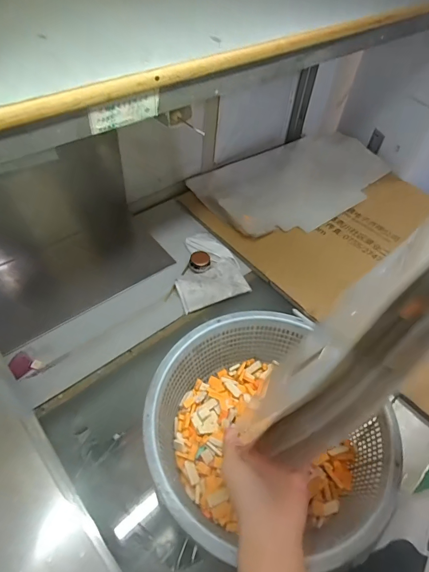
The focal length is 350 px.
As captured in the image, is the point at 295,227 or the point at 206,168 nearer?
the point at 295,227

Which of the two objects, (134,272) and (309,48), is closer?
(309,48)

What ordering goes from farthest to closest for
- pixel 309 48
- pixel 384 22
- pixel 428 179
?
1. pixel 428 179
2. pixel 384 22
3. pixel 309 48

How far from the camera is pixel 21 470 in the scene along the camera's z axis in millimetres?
314

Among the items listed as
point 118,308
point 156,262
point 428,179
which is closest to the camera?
point 118,308

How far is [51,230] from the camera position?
70.1cm

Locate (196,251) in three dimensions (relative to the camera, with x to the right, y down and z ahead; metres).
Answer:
(-0.033, -0.063, 0.638)

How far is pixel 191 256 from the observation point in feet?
2.049

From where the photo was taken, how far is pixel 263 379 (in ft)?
1.577

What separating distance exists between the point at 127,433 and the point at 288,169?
25.23 inches

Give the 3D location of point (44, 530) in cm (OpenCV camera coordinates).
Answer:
(-13.9, 20.0, 28.8)

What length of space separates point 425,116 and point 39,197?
79.4cm

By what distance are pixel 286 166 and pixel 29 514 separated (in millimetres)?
772

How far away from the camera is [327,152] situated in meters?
0.856

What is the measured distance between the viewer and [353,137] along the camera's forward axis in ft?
2.872

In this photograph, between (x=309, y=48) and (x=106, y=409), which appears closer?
(x=309, y=48)

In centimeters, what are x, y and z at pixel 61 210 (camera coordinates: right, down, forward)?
(-29.7, -14.8, 68.6)

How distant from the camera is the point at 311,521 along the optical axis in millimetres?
373

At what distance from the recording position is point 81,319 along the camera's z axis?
0.540m

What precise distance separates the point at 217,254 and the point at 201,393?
27.0cm

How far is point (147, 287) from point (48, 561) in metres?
0.380

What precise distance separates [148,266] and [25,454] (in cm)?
42.0

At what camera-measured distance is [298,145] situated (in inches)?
34.54
